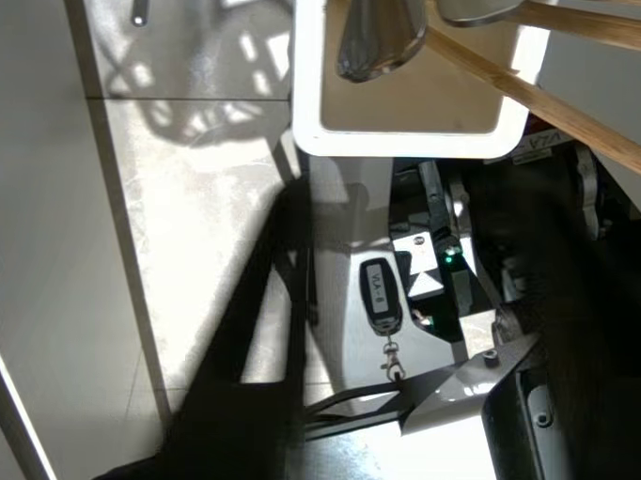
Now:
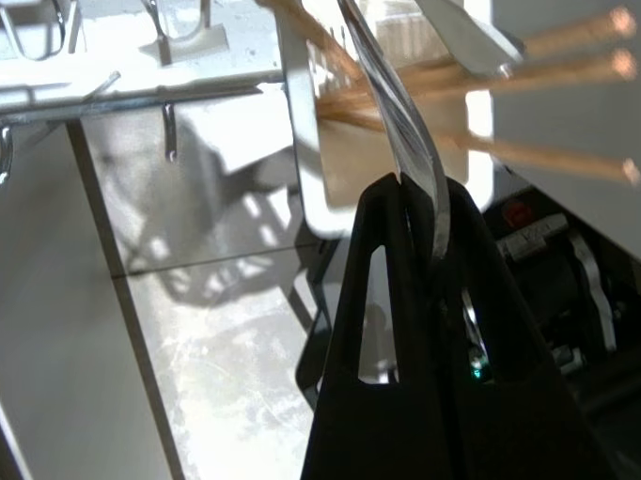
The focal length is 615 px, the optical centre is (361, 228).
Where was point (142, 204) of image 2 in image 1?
[128, 23]
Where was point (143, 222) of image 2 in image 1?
[127, 43]
